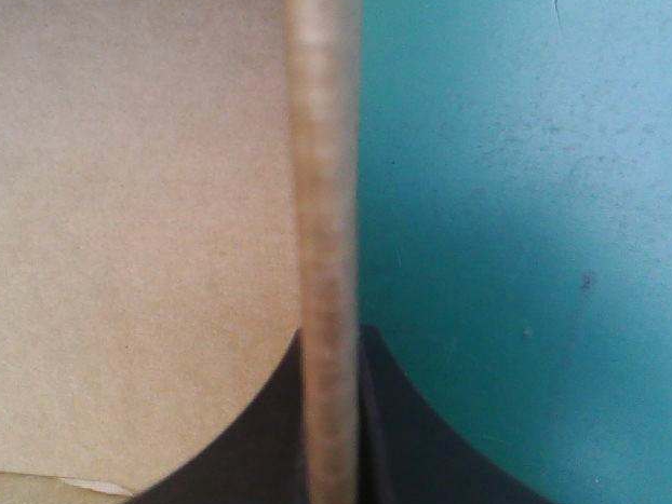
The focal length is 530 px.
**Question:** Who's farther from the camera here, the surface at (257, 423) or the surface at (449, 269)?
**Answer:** the surface at (449, 269)

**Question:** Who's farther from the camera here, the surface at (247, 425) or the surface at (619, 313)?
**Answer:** the surface at (619, 313)

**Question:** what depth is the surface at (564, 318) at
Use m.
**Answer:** ~0.258 m

